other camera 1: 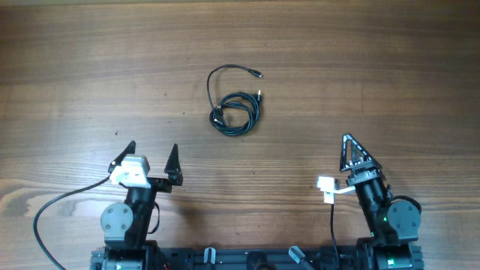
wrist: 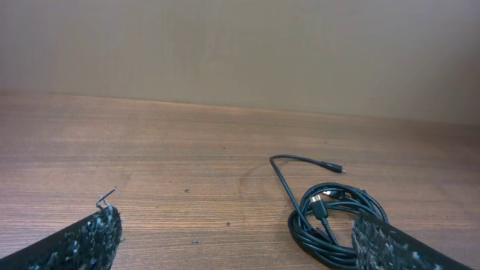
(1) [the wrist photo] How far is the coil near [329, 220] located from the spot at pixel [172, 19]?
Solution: 49.1 centimetres.
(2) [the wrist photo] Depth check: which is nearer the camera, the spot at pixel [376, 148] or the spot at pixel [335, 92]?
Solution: The spot at pixel [376, 148].
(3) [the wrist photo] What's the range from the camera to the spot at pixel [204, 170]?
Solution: 39.5 centimetres.
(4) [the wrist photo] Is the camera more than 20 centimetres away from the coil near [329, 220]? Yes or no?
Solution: Yes.
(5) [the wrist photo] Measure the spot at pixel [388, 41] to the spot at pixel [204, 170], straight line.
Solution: 55.4 centimetres.
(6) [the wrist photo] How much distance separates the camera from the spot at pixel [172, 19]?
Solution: 51.9 centimetres.
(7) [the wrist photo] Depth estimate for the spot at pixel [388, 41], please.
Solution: 59.8 centimetres.
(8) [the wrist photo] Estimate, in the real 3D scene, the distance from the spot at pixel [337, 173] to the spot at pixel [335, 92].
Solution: 29.0 centimetres.
